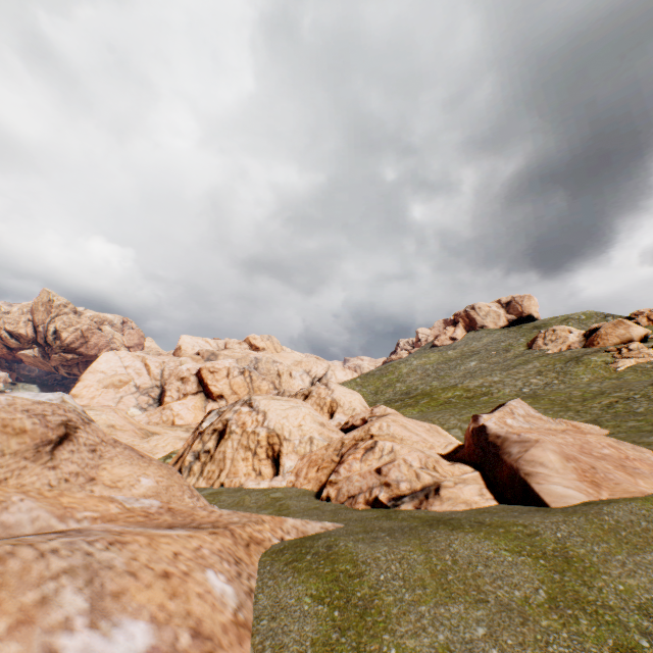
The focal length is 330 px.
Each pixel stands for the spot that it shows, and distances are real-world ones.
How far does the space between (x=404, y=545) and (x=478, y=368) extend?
74.2m

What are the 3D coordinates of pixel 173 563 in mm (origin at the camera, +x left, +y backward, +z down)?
(2028, -4340, 3153)

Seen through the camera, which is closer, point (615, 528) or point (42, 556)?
point (42, 556)

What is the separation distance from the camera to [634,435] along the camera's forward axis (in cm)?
1641

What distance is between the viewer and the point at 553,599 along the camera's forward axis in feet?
13.2

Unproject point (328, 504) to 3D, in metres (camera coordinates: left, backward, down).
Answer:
(-0.06, -13.05, 7.12)

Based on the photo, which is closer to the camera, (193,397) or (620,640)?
(620,640)

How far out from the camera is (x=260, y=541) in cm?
655

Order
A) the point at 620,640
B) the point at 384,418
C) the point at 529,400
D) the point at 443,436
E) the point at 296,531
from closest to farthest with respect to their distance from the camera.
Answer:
1. the point at 620,640
2. the point at 296,531
3. the point at 384,418
4. the point at 443,436
5. the point at 529,400

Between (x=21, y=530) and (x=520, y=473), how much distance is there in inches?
431

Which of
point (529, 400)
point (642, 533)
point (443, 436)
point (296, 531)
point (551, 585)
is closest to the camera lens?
point (551, 585)

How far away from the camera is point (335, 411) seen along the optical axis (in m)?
34.7

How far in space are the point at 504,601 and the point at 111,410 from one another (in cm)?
4278

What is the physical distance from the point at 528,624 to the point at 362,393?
74.4 meters

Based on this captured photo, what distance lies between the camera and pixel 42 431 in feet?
31.4

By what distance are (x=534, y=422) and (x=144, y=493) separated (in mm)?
16912

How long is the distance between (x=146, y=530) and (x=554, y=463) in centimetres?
990

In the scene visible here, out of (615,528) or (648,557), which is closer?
(648,557)

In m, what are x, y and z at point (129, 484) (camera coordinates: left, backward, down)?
(6.23, -10.30, 4.97)

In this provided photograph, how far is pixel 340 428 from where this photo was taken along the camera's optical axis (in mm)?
28047

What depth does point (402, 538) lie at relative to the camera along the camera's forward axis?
605 cm

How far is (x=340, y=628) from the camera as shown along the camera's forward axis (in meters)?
3.88

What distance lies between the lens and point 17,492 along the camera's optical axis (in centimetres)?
528
